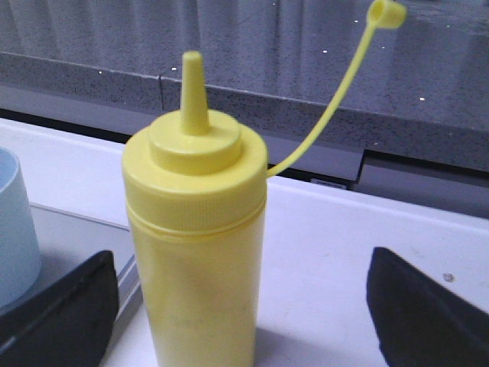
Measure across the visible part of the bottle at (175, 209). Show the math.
Real size ≈ 5.5 cm
Edges: (127, 209), (263, 209)
Size in pixels = 263 - 127 = 136 px
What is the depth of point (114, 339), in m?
0.263
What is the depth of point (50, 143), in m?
0.472
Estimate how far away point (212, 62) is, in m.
0.451
